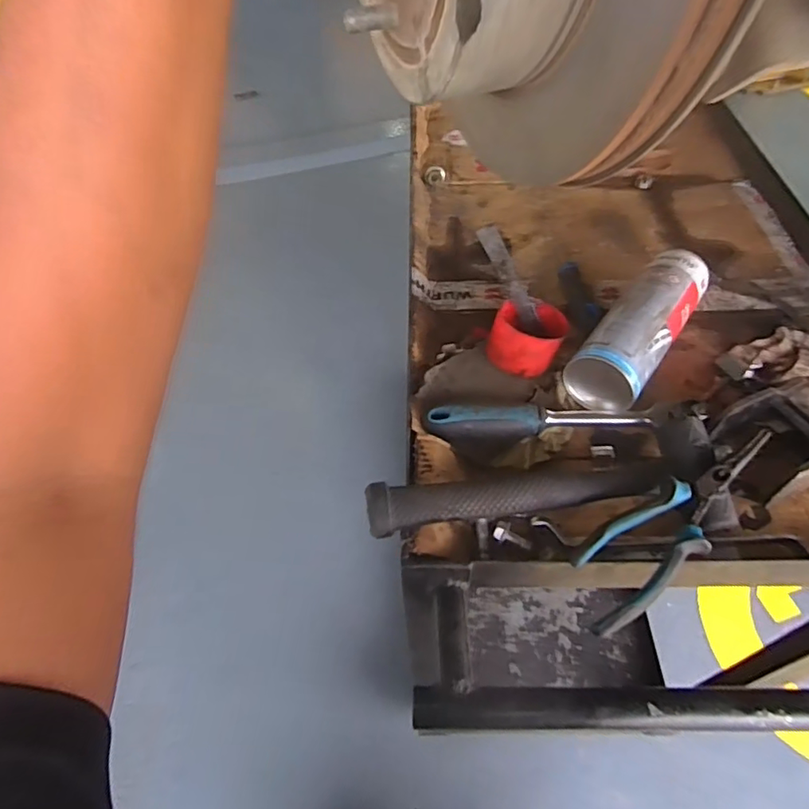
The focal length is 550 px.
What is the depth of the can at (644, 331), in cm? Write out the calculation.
Opposite edges: (700, 257), (581, 407)
Physical size across the view ≈ 18.3 cm
Size in pixels = sqrt((700 - 581)^2 + (407 - 257)^2) = 191 px
Distance from the camera = focal length * physical size / size in pixels = 550 * 18.3 / 191 = 52.7 cm
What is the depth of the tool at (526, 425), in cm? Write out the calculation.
Opposite edges: (424, 422), (655, 423)
Physical size across the view ≈ 19.8 cm
Size in pixels = sqrt((655 - 424)^2 + (423 - 422)^2) = 231 px
Distance from the camera = focal length * physical size / size in pixels = 550 * 19.8 / 231 = 47.1 cm
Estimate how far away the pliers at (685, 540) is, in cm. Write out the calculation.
Opposite edges: (771, 432), (606, 637)
Physical size across the view ≈ 18.9 cm
Size in pixels = sqrt((771 - 606)^2 + (637 - 432)^2) = 263 px
Distance from the camera = focal length * physical size / size in pixels = 550 * 18.9 / 263 = 39.5 cm
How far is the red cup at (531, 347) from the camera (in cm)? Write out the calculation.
Opposite edges: (543, 302), (507, 373)
Physical size across the view ≈ 7.7 cm
Size in pixels = sqrt((543 - 507)^2 + (373 - 302)^2) = 80 px
Distance from the camera = focal length * physical size / size in pixels = 550 * 7.7 / 80 = 52.9 cm
